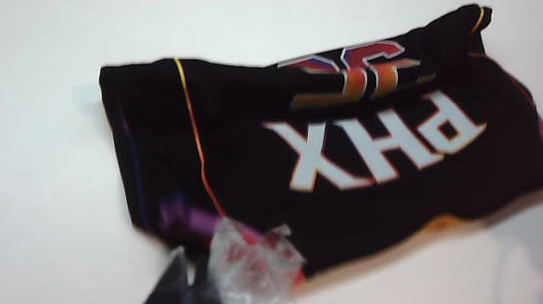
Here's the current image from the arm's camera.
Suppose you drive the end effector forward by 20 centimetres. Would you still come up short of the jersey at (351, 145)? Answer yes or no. yes
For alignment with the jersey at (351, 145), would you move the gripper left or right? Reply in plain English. With respect to the fingers, the jersey at (351, 145) is located on the right.
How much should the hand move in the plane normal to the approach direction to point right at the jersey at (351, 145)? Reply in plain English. The sideways and vertical offset from the gripper's axis to the jersey at (351, 145) is 11.7 centimetres right and 16.7 centimetres down.
